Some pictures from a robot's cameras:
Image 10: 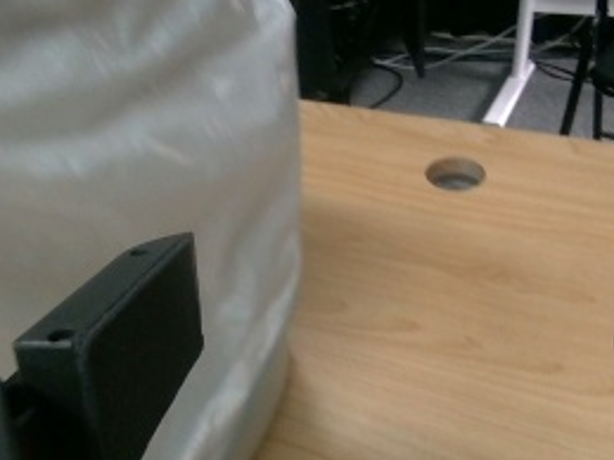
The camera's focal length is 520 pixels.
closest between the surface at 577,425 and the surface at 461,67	The surface at 577,425
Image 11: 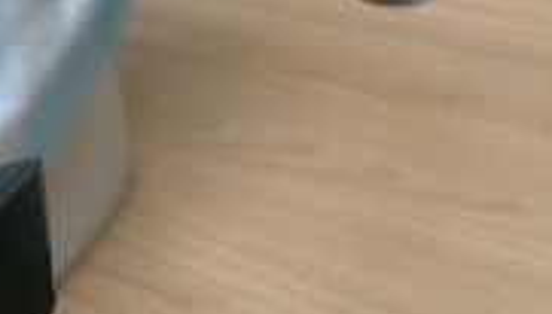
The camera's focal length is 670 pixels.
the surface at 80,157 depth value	23 cm
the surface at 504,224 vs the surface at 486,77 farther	The surface at 486,77
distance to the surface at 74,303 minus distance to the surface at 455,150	-6 cm
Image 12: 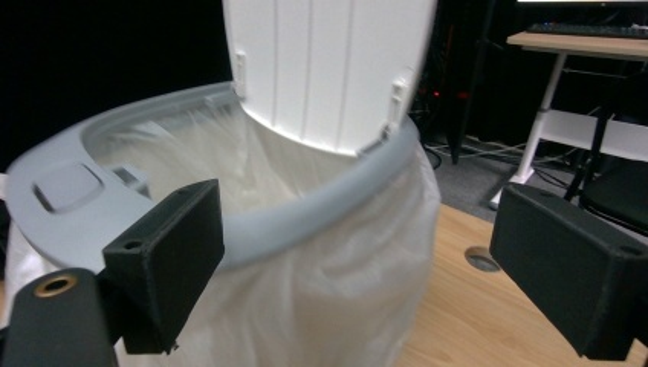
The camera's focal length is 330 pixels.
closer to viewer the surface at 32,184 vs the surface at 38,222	The surface at 38,222
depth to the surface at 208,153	29 cm
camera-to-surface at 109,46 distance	80 cm
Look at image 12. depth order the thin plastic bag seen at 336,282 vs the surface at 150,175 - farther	The surface at 150,175
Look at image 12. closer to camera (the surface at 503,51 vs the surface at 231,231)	The surface at 231,231
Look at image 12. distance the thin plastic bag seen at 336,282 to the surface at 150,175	19 cm
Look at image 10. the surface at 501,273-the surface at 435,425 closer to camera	The surface at 435,425
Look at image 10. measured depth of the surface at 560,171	41 cm
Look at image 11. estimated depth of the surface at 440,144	29 cm
